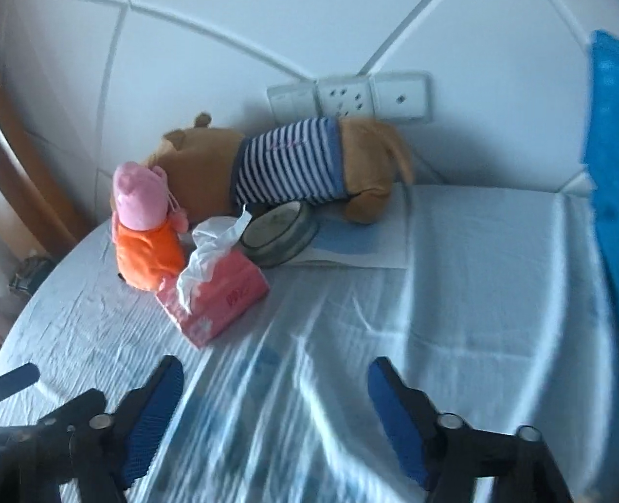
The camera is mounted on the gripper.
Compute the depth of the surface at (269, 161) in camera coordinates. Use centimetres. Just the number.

38.7

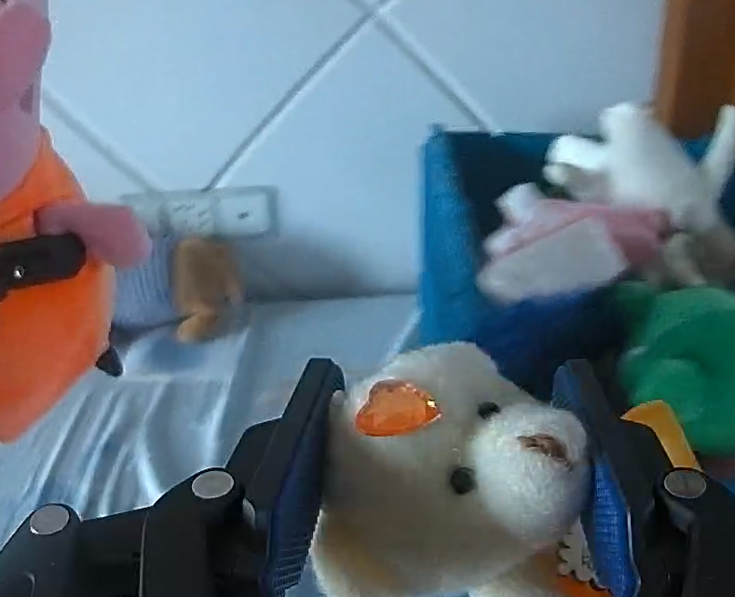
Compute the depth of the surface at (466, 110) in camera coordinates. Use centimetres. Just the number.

82.1

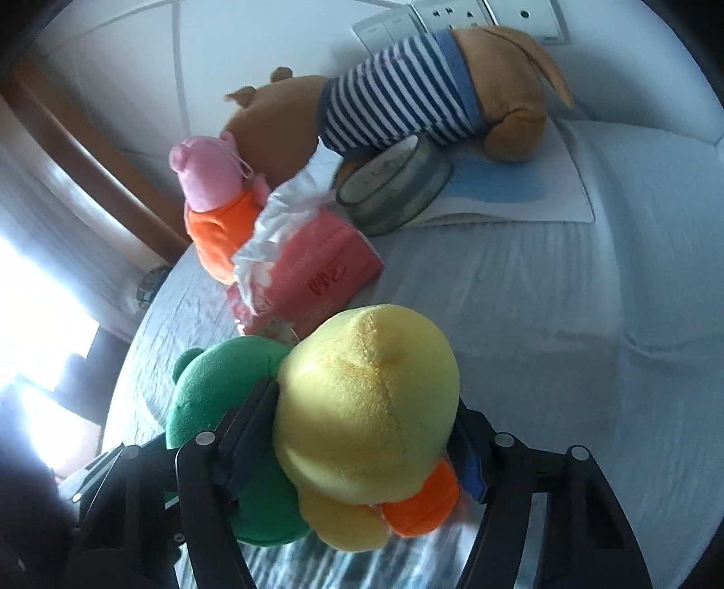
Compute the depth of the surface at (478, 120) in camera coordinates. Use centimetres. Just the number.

18.7

